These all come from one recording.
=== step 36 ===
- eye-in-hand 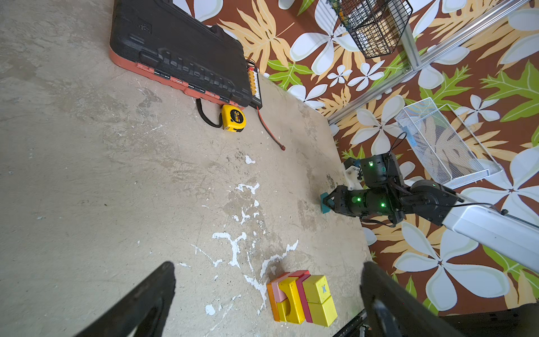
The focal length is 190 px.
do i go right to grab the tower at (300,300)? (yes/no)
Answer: Yes
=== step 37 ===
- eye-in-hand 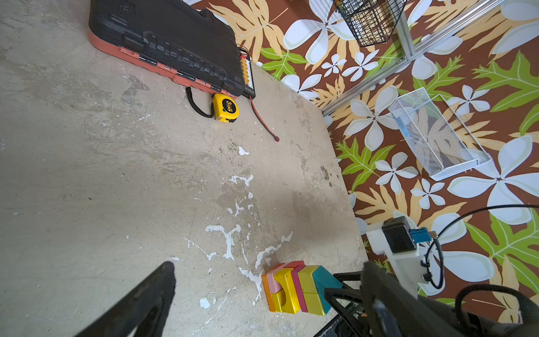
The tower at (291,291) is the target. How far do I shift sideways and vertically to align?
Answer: Right: 1.6 in, down: 9.0 in
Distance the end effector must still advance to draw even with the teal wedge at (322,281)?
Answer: 5.0 in
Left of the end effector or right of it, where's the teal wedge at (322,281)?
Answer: Right
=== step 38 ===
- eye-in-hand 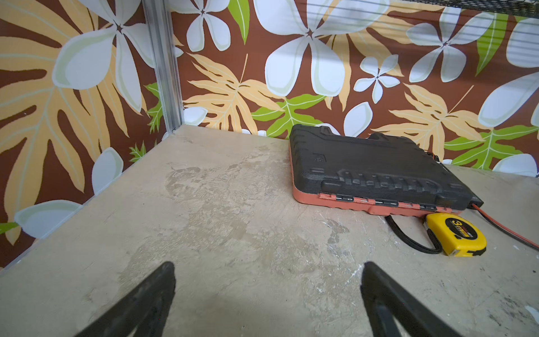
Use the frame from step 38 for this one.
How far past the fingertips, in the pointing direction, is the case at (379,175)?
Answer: 7.3 in
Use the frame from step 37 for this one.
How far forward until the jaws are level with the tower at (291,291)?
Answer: 5.2 in
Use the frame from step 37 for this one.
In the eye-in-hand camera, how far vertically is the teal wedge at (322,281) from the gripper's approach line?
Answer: Down: 7.7 in
